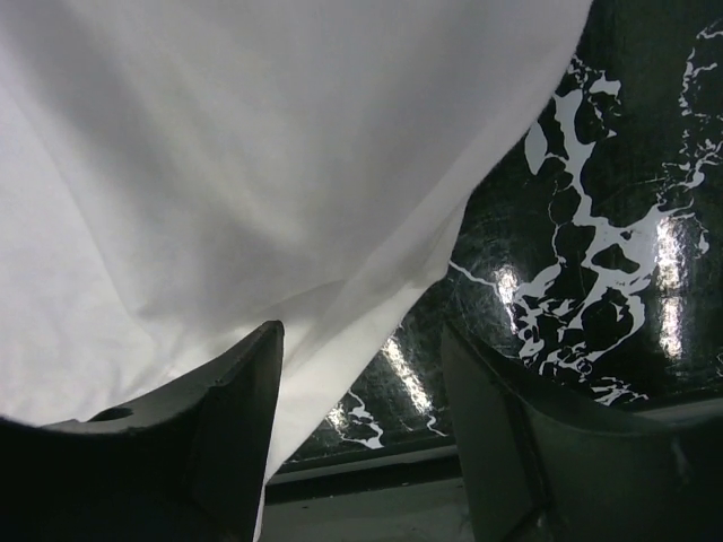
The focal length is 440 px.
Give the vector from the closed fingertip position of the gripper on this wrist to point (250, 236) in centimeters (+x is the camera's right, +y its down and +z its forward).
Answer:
(-3.9, -3.3, 0.5)

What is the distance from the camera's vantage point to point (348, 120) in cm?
12.7

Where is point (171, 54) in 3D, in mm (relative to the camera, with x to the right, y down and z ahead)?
(-52, -60, 118)

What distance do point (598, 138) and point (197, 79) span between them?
115 millimetres

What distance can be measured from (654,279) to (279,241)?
0.442ft

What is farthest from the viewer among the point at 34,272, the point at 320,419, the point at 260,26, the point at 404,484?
the point at 404,484

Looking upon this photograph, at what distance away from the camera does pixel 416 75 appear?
119mm

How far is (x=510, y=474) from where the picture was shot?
8.0 centimetres

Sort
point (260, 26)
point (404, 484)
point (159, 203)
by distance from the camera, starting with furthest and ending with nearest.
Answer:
point (404, 484) → point (159, 203) → point (260, 26)

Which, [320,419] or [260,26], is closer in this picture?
[260,26]

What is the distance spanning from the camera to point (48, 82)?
0.124 meters

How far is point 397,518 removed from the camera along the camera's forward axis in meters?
0.293

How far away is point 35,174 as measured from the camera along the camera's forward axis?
0.143m

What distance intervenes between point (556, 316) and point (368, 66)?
117 millimetres

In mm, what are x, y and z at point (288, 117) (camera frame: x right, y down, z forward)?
(-22, -46, 128)

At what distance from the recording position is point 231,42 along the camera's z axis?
115 millimetres

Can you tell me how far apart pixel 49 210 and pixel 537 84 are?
16.2cm

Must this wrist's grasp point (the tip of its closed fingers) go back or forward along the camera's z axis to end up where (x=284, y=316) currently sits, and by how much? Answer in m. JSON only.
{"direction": "forward", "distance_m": 0.027}

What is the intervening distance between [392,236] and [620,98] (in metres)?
0.076

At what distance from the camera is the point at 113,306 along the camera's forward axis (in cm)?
18.0

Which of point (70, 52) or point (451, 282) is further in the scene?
point (451, 282)

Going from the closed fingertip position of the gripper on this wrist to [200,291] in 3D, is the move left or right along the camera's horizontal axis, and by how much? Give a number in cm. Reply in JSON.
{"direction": "left", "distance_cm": 6.3}

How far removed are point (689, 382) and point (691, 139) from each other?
0.119 meters

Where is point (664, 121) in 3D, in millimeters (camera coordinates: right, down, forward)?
(84, -43, 123)

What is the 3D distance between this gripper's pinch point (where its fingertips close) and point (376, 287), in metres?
0.021

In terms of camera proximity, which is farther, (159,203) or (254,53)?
(159,203)

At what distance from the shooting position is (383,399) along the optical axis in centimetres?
21.2
